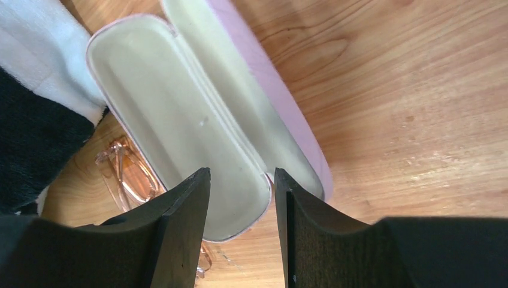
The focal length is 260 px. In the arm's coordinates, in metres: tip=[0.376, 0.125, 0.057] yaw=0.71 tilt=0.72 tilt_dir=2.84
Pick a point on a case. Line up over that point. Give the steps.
Case: pixel (202, 103)
Going straight down, the gripper lands at: (259, 162)
Gap right in the image ≈ -0.040 m
Gap up in the image ≈ 0.037 m
Image right, in the arm's axes = (cos(yaw), sin(yaw)) = (cos(0.71), sin(0.71)) = (0.758, 0.652)
Image up, in the arm's axes = (-sin(yaw), cos(yaw)) = (-0.652, 0.758)
Move = gap right × image right + gap up × image up = -0.040 × (0.758, 0.652) + 0.037 × (-0.652, 0.758) = (-0.054, 0.002) m
New position = tip + move = (0.376, 0.125) + (-0.054, 0.002) = (0.322, 0.127) m
Distance to move = √((-0.054)² + 0.002²) = 0.054 m
Lined up before the move (within 0.02 m)? 0.054 ≥ 0.02, so no
